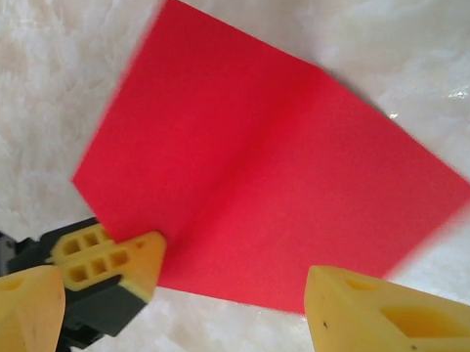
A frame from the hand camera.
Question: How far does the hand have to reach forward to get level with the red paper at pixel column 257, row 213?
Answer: About 101 mm.

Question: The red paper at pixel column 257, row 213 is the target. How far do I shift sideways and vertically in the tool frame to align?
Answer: 40 mm right / 54 mm down.

